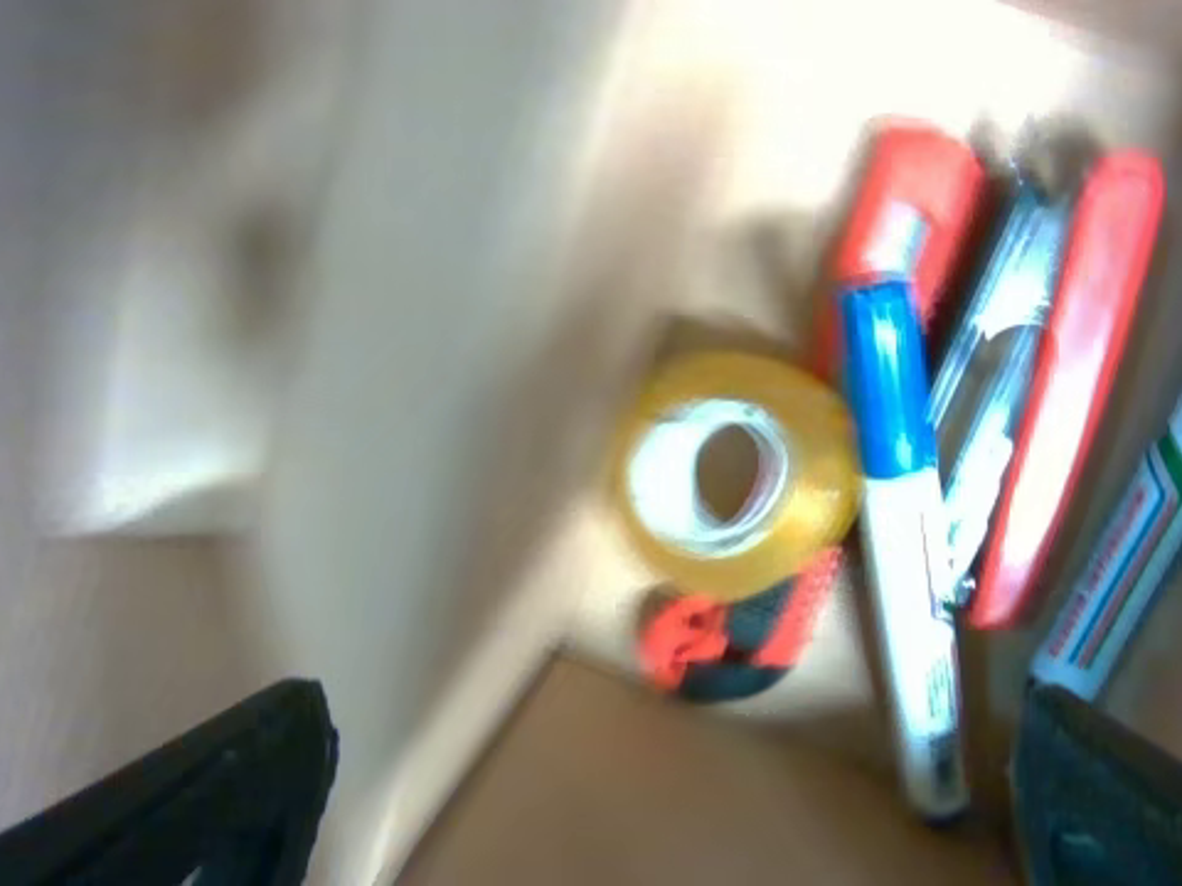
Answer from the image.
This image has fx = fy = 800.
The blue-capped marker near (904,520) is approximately 2cm in width.
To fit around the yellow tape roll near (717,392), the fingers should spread 6cm.
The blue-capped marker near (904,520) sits 18cm from the camera.
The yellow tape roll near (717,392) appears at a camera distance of 18cm.
